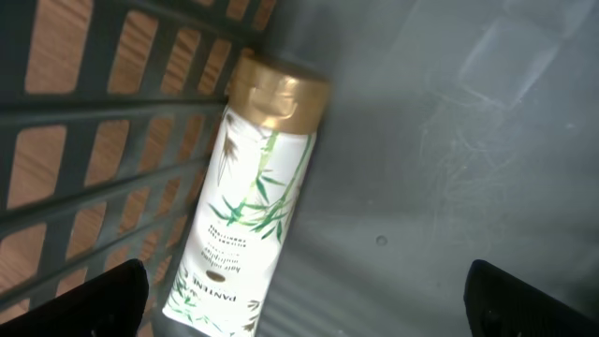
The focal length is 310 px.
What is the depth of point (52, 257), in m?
0.113
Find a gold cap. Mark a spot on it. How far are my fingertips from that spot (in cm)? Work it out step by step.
Where the fingertips would meet: pixel (297, 277), depth ≈ 9.5 cm
Gold cap: pixel (279, 93), depth ≈ 13.9 cm
Forward = object depth − fingertip depth = 13.9 − 9.5 = 4.4 cm
Right of the fingertips ≈ -0.9 cm
Down from the fingertips ≈ -6.9 cm
Straight-line distance = √(forward² + right² + down²) = √(4.4² + (-0.9)² + (-6.9)²) = 8.2 cm
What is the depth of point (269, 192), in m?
0.161
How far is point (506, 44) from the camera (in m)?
0.151
